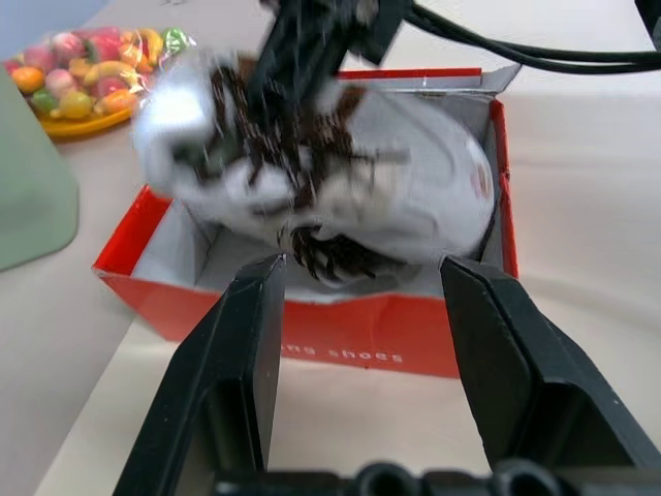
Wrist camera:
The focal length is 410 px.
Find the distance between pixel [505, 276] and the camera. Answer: 7.9 cm or so.
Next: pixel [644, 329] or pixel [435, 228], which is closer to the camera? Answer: It looks like pixel [435, 228] is nearer.
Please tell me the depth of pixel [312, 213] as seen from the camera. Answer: It's roughly 15.6 cm from the lens.
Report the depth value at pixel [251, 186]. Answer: I'd say 14.6 cm.
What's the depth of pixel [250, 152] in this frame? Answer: It's about 14.6 cm away.
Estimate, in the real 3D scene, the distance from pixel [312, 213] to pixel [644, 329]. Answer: ~19.5 cm
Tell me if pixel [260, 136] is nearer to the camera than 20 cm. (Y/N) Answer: Y
